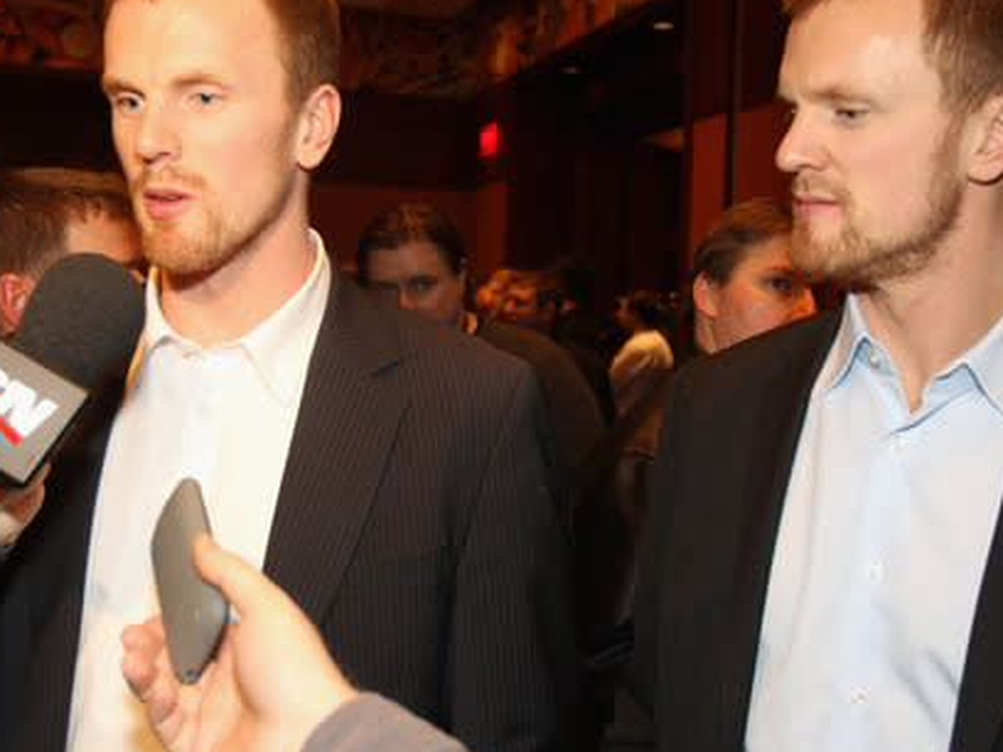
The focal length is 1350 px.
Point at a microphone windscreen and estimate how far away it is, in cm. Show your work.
Position in the image: (82, 318)
Edges: (43, 362), (126, 269)
Size in the image = sqrt((126 - 43)^2 + (362 - 269)^2) = 125 px
Actual size: about 6.1 cm
Distance from the camera = focal length * actual size / size in the image = 1350 * 6.1 / 125 = 65.9 cm
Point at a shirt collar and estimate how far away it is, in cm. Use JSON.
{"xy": [977, 362], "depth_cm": 82.7}
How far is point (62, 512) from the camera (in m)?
0.861
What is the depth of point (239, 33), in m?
0.881
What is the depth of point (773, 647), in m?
0.845
